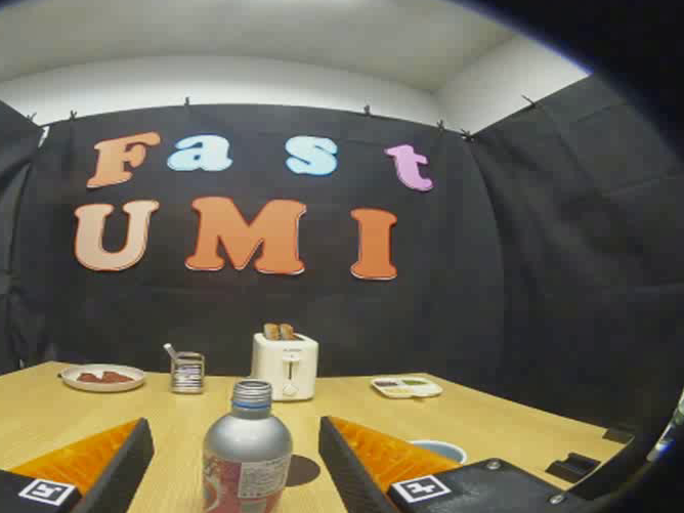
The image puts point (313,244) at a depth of 97 cm.
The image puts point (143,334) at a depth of 79 cm.
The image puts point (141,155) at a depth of 89 cm.
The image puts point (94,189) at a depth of 83 cm.
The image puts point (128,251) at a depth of 82 cm.
